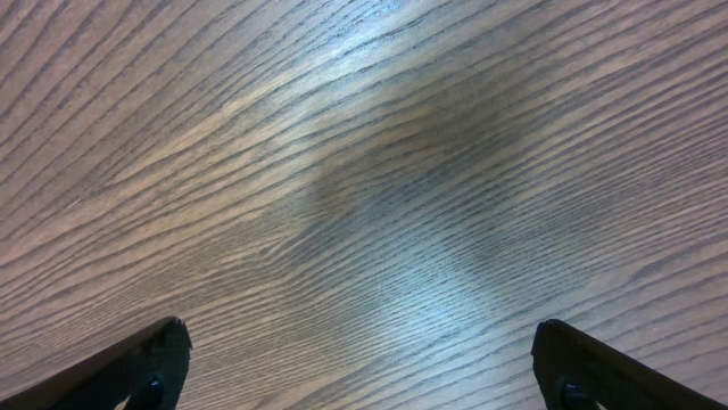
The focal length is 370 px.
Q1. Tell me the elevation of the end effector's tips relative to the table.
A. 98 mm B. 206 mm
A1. A

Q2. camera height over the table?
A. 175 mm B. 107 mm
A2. A

